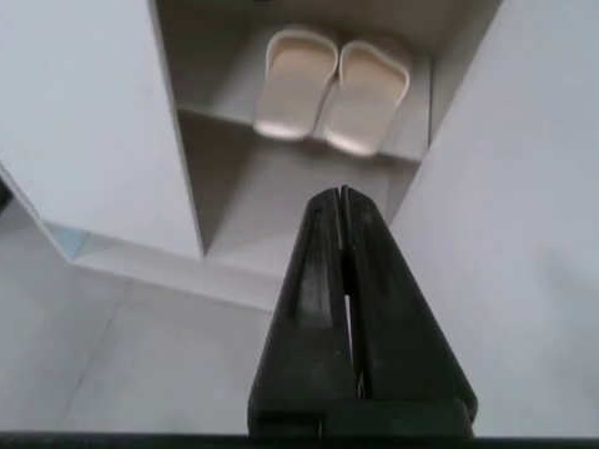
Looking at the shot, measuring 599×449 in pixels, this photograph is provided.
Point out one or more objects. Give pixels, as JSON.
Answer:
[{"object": "open door", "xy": [589, 187]}]

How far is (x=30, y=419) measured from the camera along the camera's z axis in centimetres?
58.7

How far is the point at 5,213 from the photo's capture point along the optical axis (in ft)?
2.502

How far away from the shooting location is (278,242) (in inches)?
25.16

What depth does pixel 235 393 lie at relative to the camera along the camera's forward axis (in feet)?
2.011
